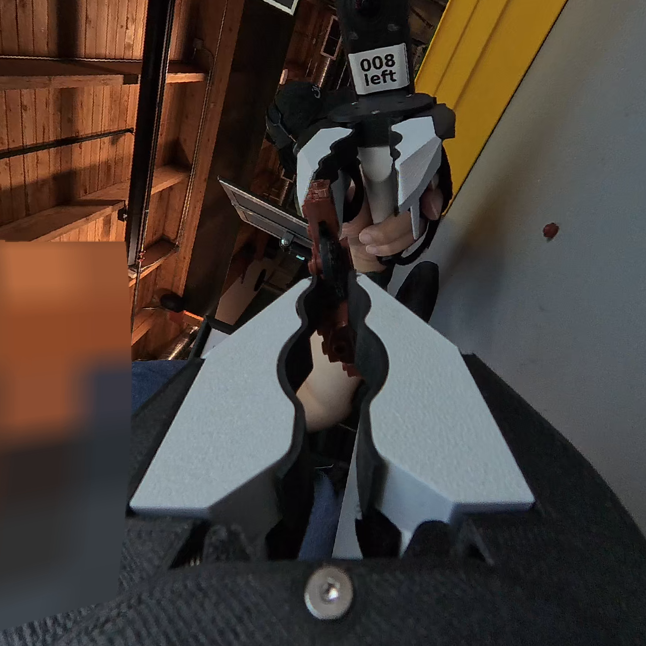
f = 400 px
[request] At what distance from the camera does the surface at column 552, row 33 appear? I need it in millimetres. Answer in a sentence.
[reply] In camera coordinates, the surface at column 552, row 33 has a depth of 369mm.
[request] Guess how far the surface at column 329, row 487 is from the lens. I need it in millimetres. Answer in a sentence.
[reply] Seen from the camera, the surface at column 329, row 487 lies at a depth of 439mm.
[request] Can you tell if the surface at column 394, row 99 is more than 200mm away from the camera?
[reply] yes
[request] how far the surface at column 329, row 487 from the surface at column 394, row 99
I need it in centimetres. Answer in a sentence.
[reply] Measured in 3D, the distance from the surface at column 329, row 487 to the surface at column 394, row 99 is 37.1cm.
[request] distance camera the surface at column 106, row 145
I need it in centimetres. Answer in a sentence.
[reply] The surface at column 106, row 145 appears at a camera distance of 420.2cm.
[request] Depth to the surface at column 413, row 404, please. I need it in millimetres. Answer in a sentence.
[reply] The depth of the surface at column 413, row 404 is 82mm.
